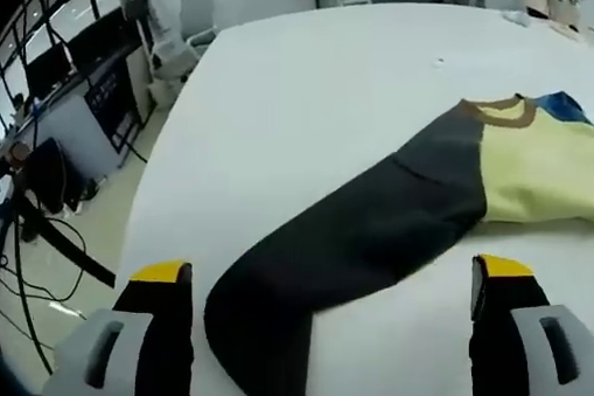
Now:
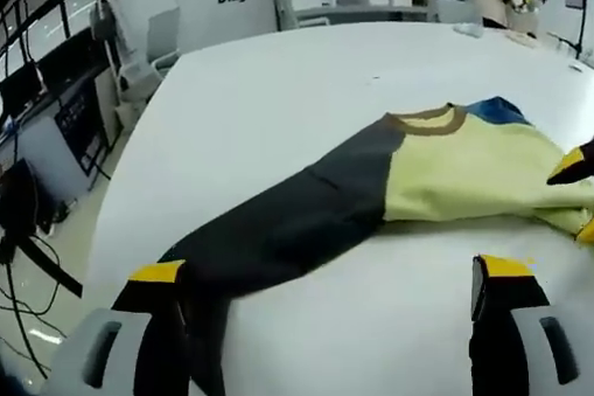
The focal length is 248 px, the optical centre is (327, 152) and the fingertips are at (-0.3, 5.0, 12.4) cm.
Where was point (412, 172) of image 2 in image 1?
[501, 167]
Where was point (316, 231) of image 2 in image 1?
[410, 231]
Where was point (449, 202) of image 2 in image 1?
[542, 203]
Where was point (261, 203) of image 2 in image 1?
[347, 196]
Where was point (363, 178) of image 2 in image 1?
[452, 171]
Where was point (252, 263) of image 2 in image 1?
[341, 270]
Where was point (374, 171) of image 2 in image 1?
[461, 164]
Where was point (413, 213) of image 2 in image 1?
[509, 213]
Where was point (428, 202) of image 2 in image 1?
[523, 202]
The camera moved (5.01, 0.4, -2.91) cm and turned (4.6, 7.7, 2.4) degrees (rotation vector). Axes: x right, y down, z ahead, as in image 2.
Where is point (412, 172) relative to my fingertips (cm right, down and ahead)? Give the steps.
Match in image 1: (501, 167)
Lens distortion: too large to triangulate
Depth by eye ≈ 23.2 cm
Right of the camera ≈ 8.3 cm
Down from the camera ≈ 2.0 cm
Offset = (right, down, depth) - fingertips = (8.3, 2.0, 23.2) - (-0.3, 5.0, 12.4) = (8.6, -3.0, 10.8) cm
Between the fingers? no
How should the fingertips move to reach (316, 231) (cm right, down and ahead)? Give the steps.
Match in image 1: (410, 231)
Lens distortion: too large to triangulate
Depth by eye ≈ 19.5 cm
Right of the camera ≈ -0.9 cm
Down from the camera ≈ 6.5 cm
Offset = (right, down, depth) - fingertips = (-0.9, 6.5, 19.5) - (-0.3, 5.0, 12.4) = (-0.6, 1.5, 7.1) cm
Between the fingers? no
